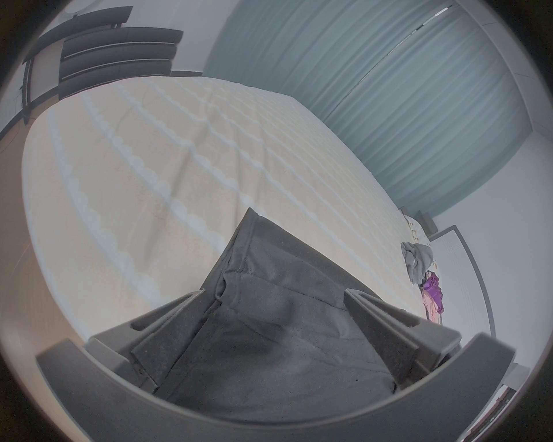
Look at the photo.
Let me know the depth of the spot at pixel x=260, y=125.
35.3 cm.
Of the spot at pixel x=316, y=114 and the spot at pixel x=299, y=285, which one is farther from the camera?
The spot at pixel x=316, y=114.
How much larger is the depth of the spot at pixel x=256, y=184 than that of the spot at pixel x=297, y=301?
7.3 cm.
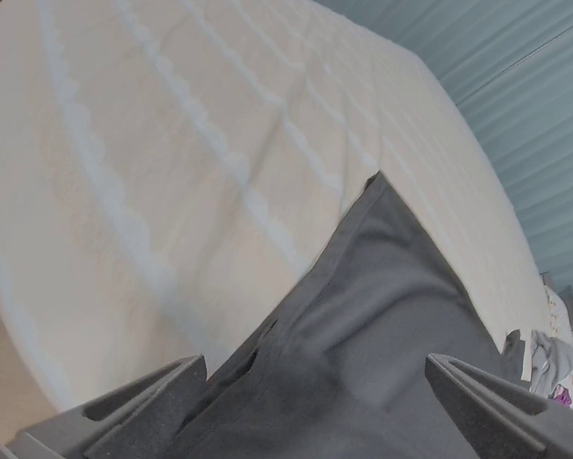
Let me know the depth of the spot at pixel x=144, y=280.
11.3 cm.
Of the spot at pixel x=178, y=264 and the spot at pixel x=180, y=47, which one is farther from the camera?
The spot at pixel x=180, y=47.
How much larger is the depth of the spot at pixel x=379, y=27 than that of the spot at pixel x=261, y=233?
112.1 cm.
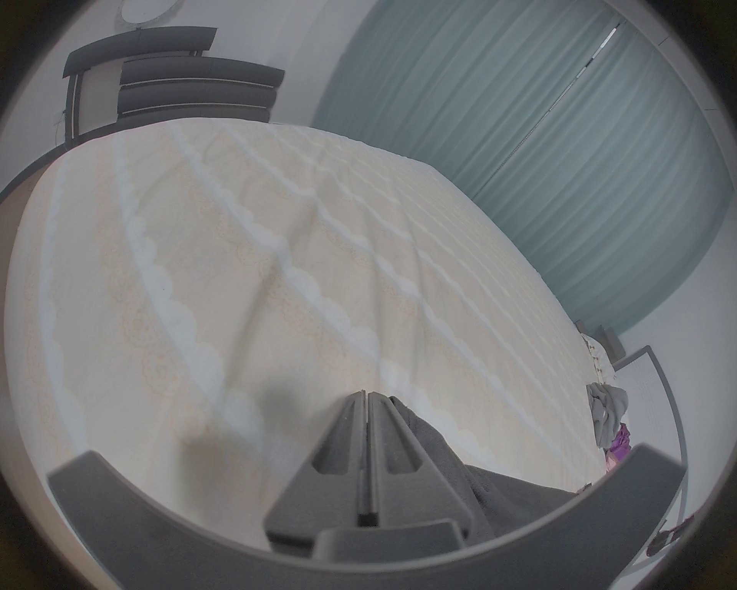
Let me know the depth of the spot at pixel x=284, y=300.
11.5 cm.
Of the spot at pixel x=378, y=158 and the spot at pixel x=209, y=211, which one is farther from the camera?
The spot at pixel x=378, y=158.
How much larger is the depth of the spot at pixel x=348, y=174 than that of the spot at pixel x=312, y=206?
10.0 cm.
